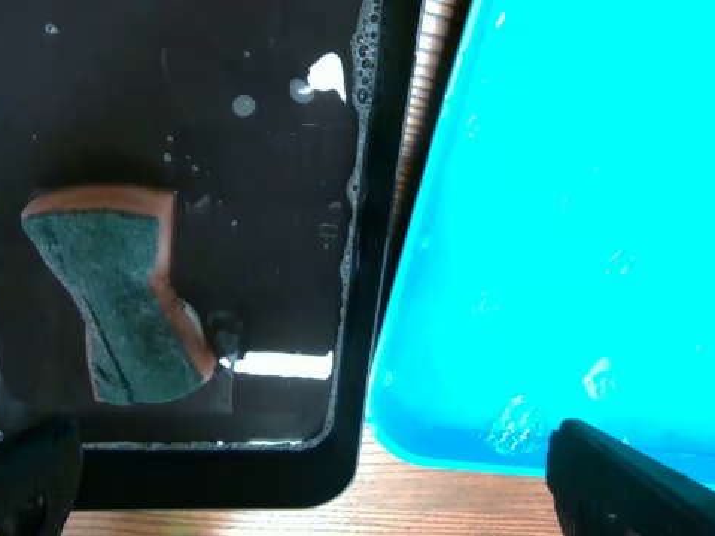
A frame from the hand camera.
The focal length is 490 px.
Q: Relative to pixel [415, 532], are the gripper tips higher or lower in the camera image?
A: The gripper tips are higher in the camera image.
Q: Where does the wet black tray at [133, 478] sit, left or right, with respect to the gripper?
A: I'd say left.
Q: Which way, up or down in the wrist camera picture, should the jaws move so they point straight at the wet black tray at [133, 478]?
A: It has to go down to point at the wet black tray at [133, 478].
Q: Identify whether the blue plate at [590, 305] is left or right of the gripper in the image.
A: Should be right.
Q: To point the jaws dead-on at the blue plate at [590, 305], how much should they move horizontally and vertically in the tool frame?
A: The in-plane displacement from the gripper axis to the blue plate at [590, 305] amounts to 14.3 centimeters to the right and 5.5 centimeters down.
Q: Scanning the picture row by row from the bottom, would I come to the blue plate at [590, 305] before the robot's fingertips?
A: No.
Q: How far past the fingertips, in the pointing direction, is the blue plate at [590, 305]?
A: Approximately 14.6 centimeters.
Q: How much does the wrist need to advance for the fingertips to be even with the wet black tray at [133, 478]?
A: It's 9.7 centimeters.
